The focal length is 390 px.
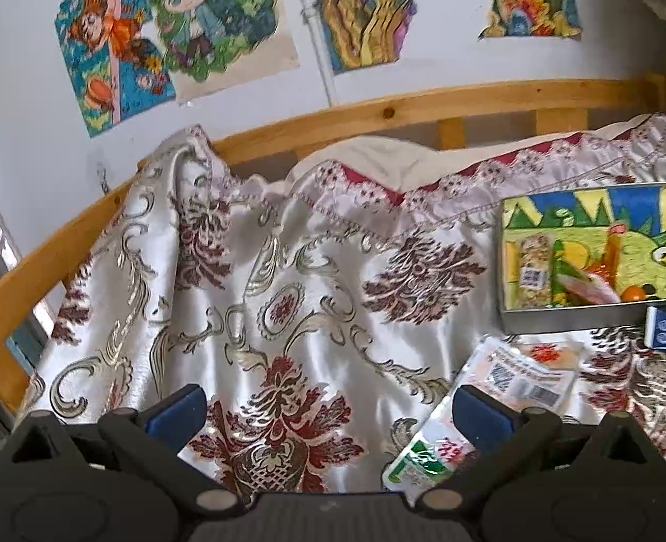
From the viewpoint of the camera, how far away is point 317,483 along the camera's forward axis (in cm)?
23.5

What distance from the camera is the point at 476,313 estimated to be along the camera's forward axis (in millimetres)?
397

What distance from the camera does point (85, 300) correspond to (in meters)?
0.370

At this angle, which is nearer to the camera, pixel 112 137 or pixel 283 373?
pixel 283 373

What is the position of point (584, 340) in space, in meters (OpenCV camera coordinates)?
(0.255, 0.066, 0.325)

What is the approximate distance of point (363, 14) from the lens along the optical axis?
59.6cm

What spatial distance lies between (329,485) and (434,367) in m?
0.163

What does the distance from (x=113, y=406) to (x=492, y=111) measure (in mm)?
702

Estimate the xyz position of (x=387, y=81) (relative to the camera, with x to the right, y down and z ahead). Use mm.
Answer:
(102, -358, 661)

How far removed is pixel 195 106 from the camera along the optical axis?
696 millimetres

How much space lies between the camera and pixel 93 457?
0.251 feet

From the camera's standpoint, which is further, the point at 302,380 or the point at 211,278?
the point at 211,278

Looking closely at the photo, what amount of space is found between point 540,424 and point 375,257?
1.589ft

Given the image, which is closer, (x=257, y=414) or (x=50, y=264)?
(x=257, y=414)

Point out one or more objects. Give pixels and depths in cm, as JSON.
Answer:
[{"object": "wooden bed rail", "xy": [42, 267], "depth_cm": 38.4}, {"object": "white packet", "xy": [505, 374], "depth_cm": 28.9}]

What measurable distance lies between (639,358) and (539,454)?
0.308m

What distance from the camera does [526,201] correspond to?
0.525 m

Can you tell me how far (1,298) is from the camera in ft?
1.022
